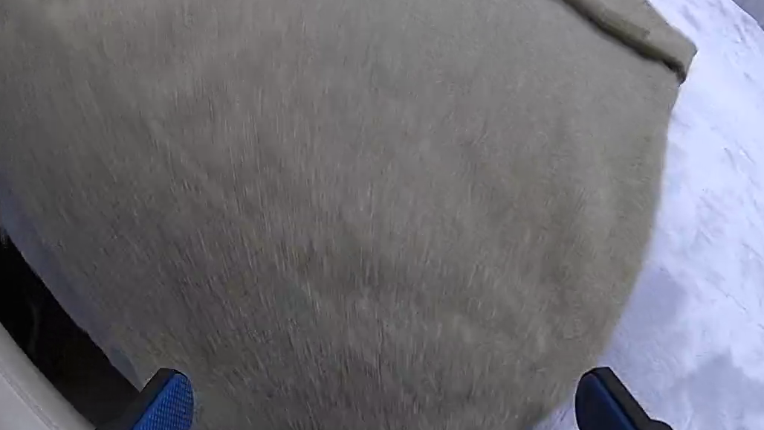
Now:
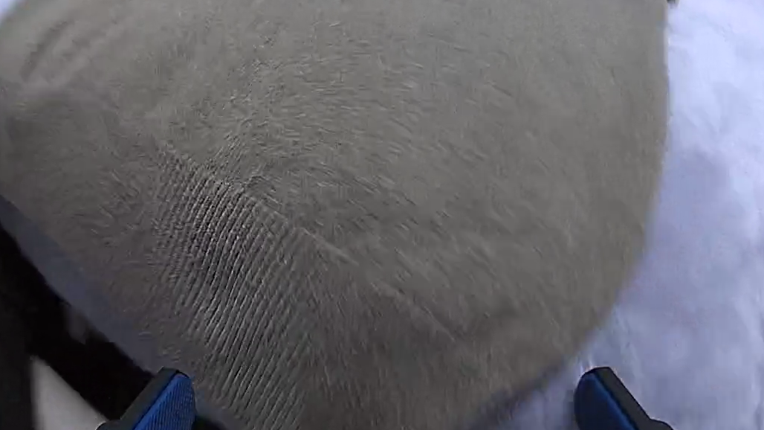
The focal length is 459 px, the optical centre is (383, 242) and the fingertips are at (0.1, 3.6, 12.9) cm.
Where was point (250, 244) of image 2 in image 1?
[233, 266]
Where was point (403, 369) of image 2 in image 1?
[363, 425]
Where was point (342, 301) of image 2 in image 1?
[318, 352]
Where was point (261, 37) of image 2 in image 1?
[280, 21]
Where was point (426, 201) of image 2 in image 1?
[417, 272]
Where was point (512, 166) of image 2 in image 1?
[501, 249]
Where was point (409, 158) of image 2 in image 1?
[408, 215]
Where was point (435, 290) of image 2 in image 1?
[409, 363]
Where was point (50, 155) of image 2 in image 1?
[26, 92]
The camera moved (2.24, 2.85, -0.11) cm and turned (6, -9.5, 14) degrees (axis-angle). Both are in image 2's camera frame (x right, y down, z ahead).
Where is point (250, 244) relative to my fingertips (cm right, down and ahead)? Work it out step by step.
Same point in image 1: (233, 266)
Lens distortion: small
Without the rotation = (233, 266) rotated by (-6, 9.5, -14) degrees = (327, 338)
Parallax in y = 338 - 244 = 94 px
Pixels from centre = 338 - 242 = 96 px
Depth = (focal length * move down - pixels from centre * move ahead) / parallax = (459 * 2.85 - 96 * (-0.11)) / 94 = (1308.15 - (-10.56)) / 94 = 1318.71 / 94 = 14.0 cm
Right of the camera: about -4.2 cm
Down from the camera: about 0.0 cm
From the fingertips = (right, down, depth) - fingertips = (-4.2, 0.0, 14.0) - (0.1, 3.6, 12.9) = (-4.3, -3.6, 1.1) cm
Between the fingers? no
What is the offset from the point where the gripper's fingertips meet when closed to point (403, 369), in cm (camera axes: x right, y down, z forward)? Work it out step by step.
Same point in image 1: (363, 425)
Lens distortion: too large to triangulate
Estimated depth: about 11.7 cm
Right of the camera = (x - centre x) * depth / focal length = (403 - 383) * 11.7 / 459 = 0.5 cm
Down from the camera = (y - centre y) * depth / focal length = (369 - 242) * 11.7 / 459 = 3.2 cm
From the fingertips = (right, down, depth) - fingertips = (0.5, 3.2, 11.7) - (0.1, 3.6, 12.9) = (0.4, -0.4, -1.2) cm
Between the fingers? yes
